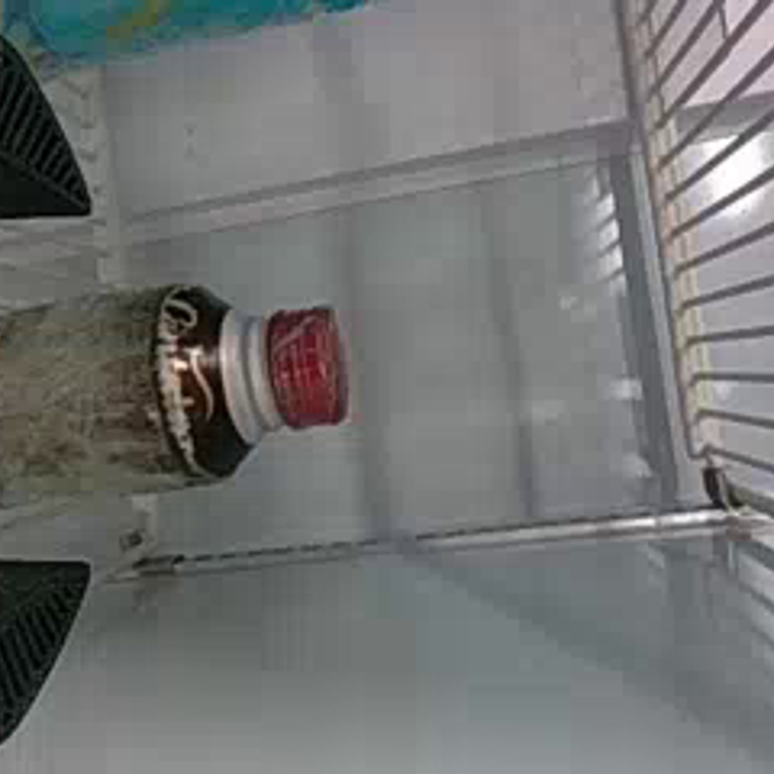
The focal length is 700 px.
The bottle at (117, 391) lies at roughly 0.202 m from the camera.
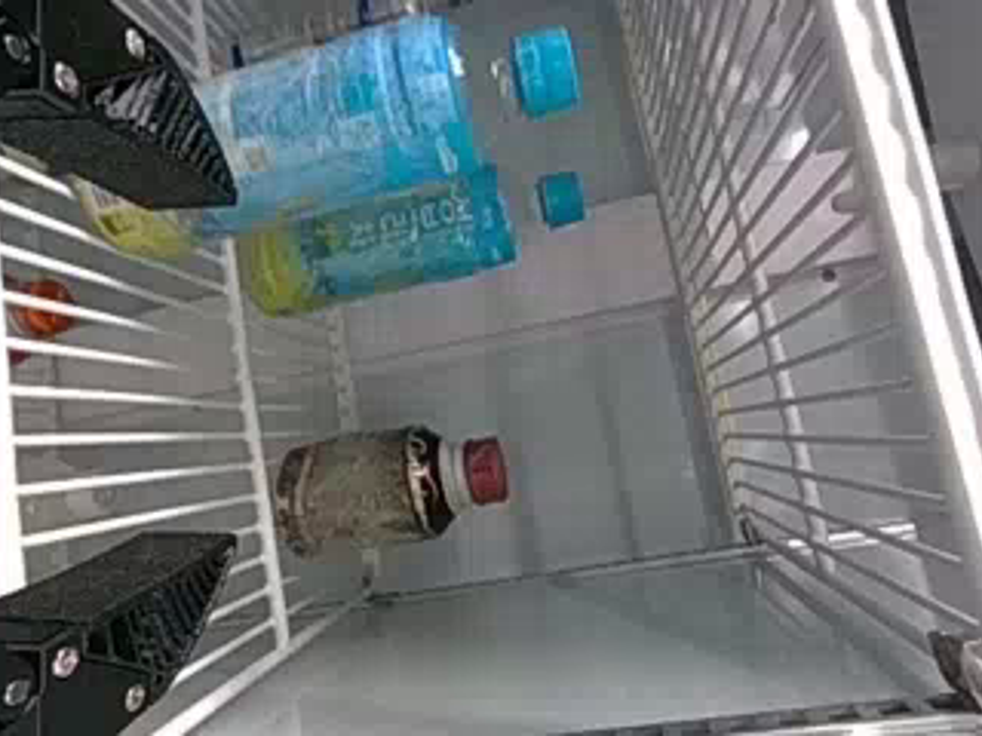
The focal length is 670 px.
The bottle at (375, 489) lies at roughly 0.362 m from the camera.
